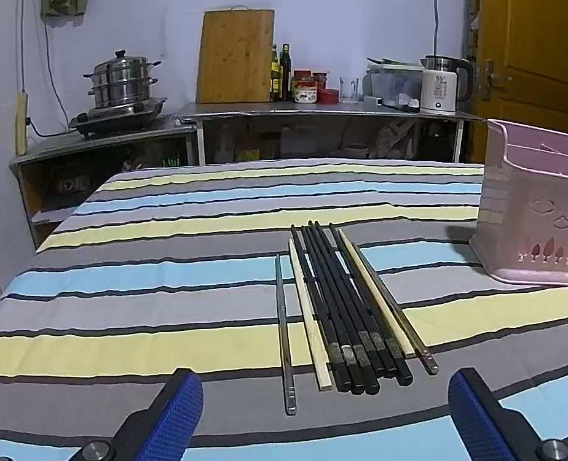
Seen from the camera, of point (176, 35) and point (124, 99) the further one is point (176, 35).
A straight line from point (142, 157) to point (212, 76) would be 1.7 ft long.
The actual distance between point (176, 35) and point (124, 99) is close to 1.5 ft.
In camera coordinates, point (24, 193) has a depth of 4.0 ft.
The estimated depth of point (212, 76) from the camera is 5.1 ft.
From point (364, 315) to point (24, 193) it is 4.7 ft.
